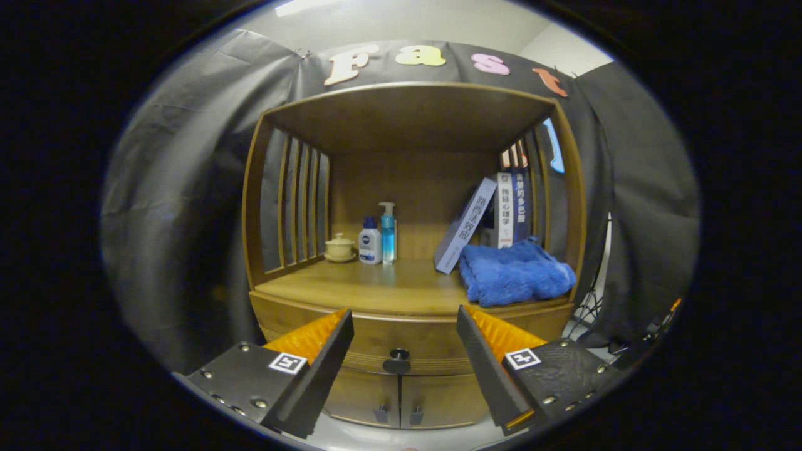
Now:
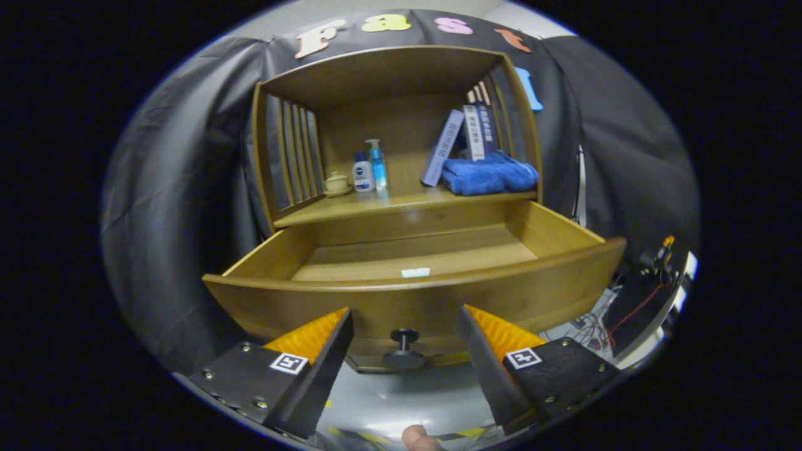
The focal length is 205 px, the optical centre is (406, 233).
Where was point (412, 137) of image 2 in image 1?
[432, 204]
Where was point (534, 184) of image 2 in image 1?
[567, 290]
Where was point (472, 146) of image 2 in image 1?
[500, 228]
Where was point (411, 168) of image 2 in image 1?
[425, 242]
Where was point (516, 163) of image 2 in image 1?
[552, 262]
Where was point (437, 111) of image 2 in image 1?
[464, 173]
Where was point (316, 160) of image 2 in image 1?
[322, 214]
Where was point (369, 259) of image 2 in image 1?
hidden
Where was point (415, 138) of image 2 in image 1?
[435, 206]
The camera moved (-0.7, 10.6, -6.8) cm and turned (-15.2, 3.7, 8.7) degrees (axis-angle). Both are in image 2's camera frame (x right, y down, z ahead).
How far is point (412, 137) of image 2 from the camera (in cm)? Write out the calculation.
Same point in image 1: (432, 204)
Lens distortion: too large to triangulate
Estimated depth ~ 61.1 cm
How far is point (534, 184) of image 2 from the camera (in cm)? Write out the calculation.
Same point in image 1: (567, 290)
Lens distortion: too large to triangulate
Estimated depth ~ 32.4 cm
